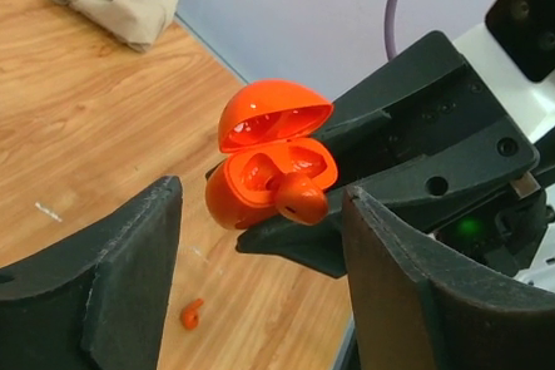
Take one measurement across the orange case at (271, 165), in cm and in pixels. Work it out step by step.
True span ≈ 4.4 cm
Edges: (271, 80), (271, 216)
Span in the image = 216 − 80 = 136 px
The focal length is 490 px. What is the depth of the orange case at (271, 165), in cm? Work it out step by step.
Depth = focal length × true span / span in the image = 490 × 4.4 / 136 = 15.9 cm
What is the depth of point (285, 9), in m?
0.759
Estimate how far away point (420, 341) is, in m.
0.073
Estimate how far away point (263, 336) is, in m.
0.463
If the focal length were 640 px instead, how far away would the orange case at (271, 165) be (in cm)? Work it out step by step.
Depth = focal length × true span / span in the image = 640 × 4.4 / 136 = 20.7 cm
